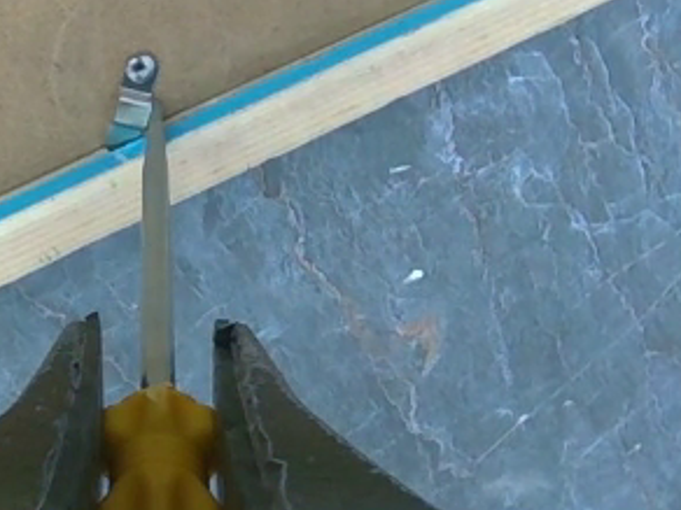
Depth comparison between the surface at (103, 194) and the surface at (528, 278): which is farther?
the surface at (528, 278)
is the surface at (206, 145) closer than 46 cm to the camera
yes
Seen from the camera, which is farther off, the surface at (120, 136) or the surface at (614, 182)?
the surface at (614, 182)
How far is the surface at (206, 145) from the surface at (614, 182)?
13.5 cm
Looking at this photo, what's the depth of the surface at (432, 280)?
28.4 cm
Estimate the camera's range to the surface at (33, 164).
20.7 cm
